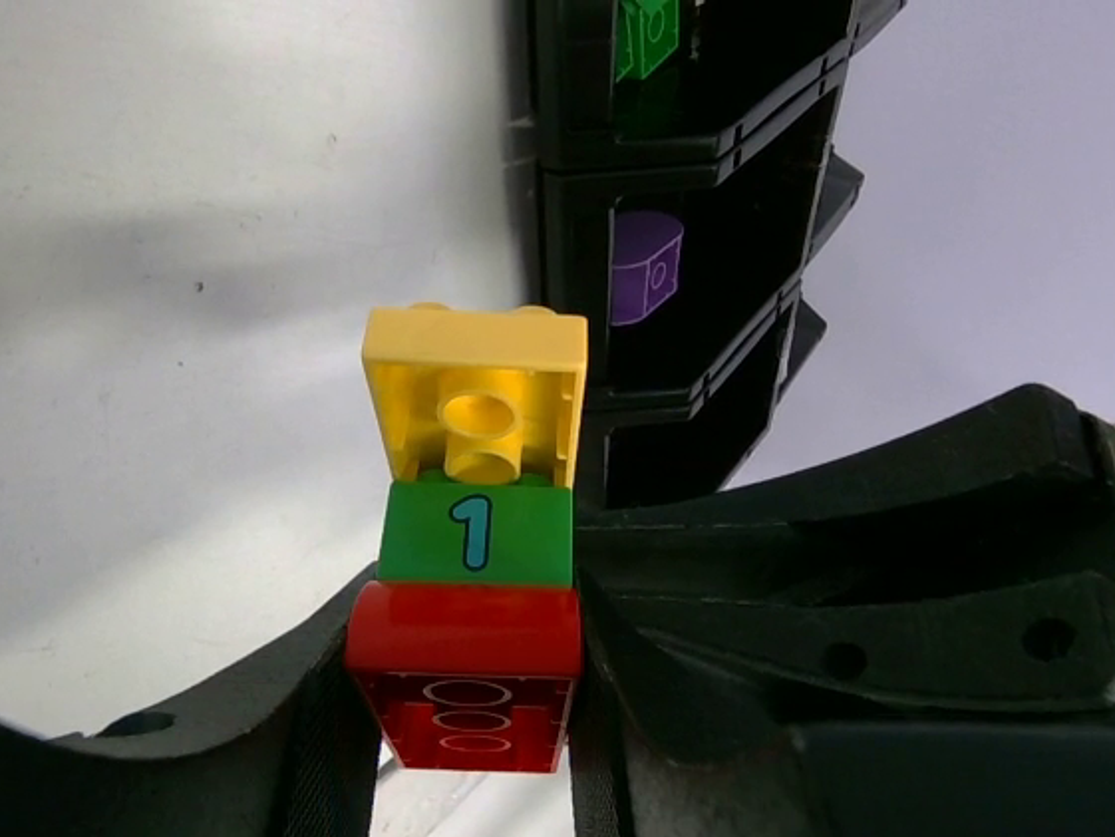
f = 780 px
Which way would a fan aimed from the green brick at [454, 531] at the purple lego at [648, 237] push the air, left or right as seen by the camera?
right

Suppose a light puff of air blows the green brick at [454, 531] slightly toward the camera's left. Do the green brick at [454, 531] and the purple lego at [648, 237] end up further apart or closer together?
further apart

First claim: the green brick at [454, 531] is closer to the camera than the purple lego at [648, 237]. Second claim: the purple lego at [648, 237] is closer to the camera than the green brick at [454, 531]. Which should be accepted, the second claim or the first claim?
the first claim

If the camera may only move in a straight line, which of the purple lego at [648, 237] or the green brick at [454, 531] is the shorter trip to bump?
the green brick

